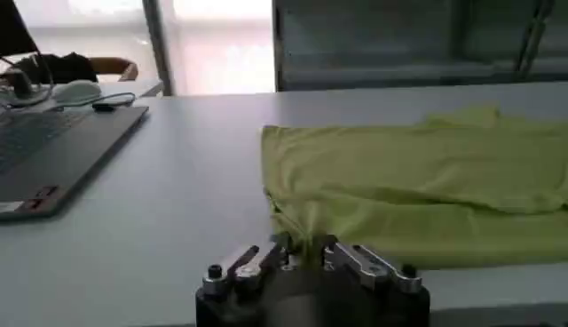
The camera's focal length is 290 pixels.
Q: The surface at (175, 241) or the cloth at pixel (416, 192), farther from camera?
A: cloth at pixel (416, 192)
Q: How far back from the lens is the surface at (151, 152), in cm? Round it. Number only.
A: 43
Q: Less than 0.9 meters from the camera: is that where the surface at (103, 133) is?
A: yep
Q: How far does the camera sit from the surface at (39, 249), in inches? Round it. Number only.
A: 10
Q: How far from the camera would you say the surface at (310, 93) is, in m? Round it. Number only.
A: 0.69
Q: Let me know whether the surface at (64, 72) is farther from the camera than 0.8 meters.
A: yep
